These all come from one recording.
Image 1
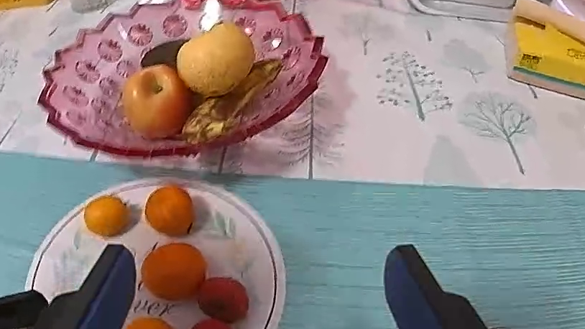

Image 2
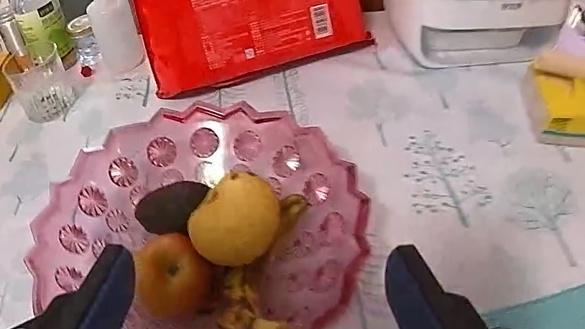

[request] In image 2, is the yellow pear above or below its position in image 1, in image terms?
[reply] below
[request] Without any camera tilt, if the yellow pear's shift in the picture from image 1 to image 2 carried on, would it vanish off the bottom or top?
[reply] bottom
